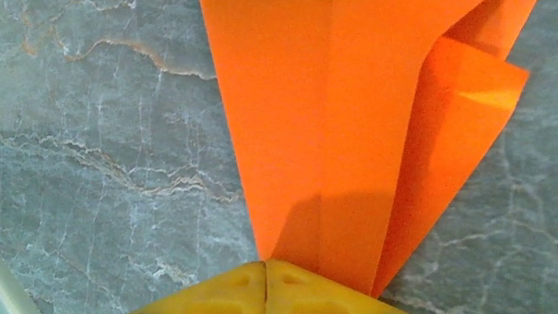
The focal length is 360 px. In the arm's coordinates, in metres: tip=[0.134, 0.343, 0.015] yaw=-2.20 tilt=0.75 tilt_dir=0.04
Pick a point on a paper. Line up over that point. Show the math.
Paper: at (326, 24)
Going straight down, the gripper lands at: (268, 279)
Error right in the image: about 0.019 m
Error up in the image: about 0.064 m
Image right, in the arm's axes = (cos(yaw), sin(yaw)) = (cos(-2.20), sin(-2.20)) = (-0.589, -0.808)
Image up, in the arm's axes = (-sin(yaw), cos(yaw)) = (0.808, -0.589)
Move = error right * image right + error up * image up = 0.019 * (-0.589, -0.808) + 0.064 * (0.808, -0.589) = (0.041, -0.053) m
Target = tip + move = (0.134, 0.343) + (0.041, -0.053) = (0.175, 0.290) m
Distance to move = sqrt(0.041^2 + (-0.053)^2) = 0.067 m
Already lined up (within 0.02 m)? 0.067 >= 0.02, so no
